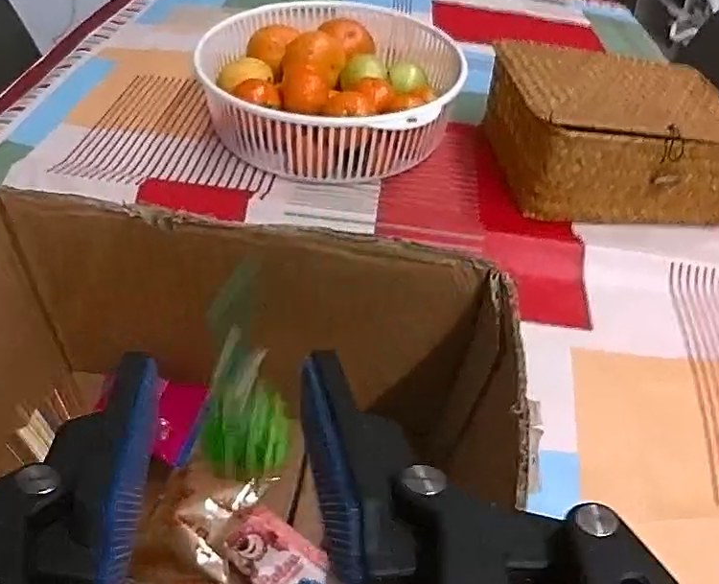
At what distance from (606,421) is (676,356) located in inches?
3.66

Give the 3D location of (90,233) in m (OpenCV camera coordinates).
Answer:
(-0.120, -0.025, 0.245)

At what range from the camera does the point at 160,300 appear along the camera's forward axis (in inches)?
10.74

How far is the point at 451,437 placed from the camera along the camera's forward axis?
0.901 ft

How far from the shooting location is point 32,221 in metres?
0.245

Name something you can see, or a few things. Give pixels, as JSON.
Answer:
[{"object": "blurred green foil lollipop", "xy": [244, 427]}]

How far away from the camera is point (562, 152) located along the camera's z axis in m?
0.442

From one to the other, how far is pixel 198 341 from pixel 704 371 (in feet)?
1.194

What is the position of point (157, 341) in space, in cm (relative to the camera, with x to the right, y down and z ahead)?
(-10.5, 2.8, 29.9)

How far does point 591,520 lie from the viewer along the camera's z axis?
7.6 centimetres

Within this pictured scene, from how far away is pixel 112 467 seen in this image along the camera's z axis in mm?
76

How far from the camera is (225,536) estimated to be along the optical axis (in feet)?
0.863

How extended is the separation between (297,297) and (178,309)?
62mm

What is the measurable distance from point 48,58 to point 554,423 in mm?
703

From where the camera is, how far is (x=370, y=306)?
0.257 m

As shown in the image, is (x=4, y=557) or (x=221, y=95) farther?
(x=221, y=95)

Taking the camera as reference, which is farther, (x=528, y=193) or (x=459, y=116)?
(x=459, y=116)

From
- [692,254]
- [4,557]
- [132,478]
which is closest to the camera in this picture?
[4,557]
